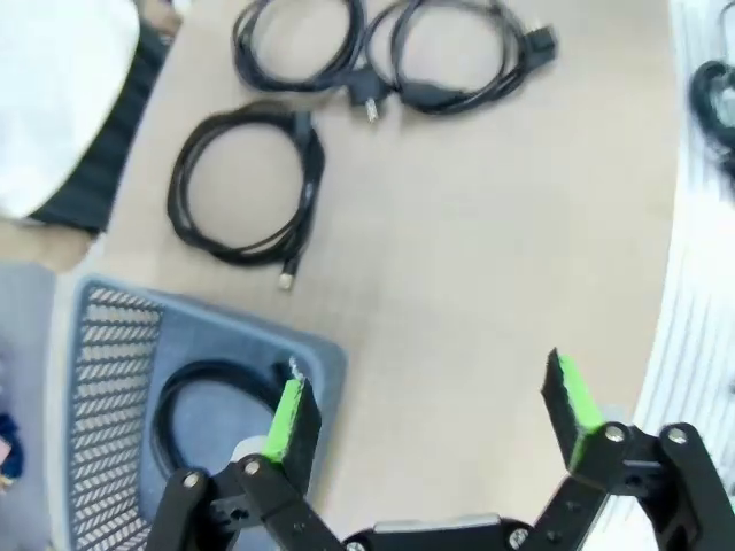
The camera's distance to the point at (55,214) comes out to 43.8 centimeters.
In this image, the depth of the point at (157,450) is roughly 38.3 centimeters.
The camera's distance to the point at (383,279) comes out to 37.2 centimeters.
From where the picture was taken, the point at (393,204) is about 37.4 centimeters away.
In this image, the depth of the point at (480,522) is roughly 7.4 centimeters.
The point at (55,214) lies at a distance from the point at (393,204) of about 44.4 centimeters.
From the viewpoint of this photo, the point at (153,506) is 39.3 centimeters away.
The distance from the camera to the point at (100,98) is 39.0 centimeters.
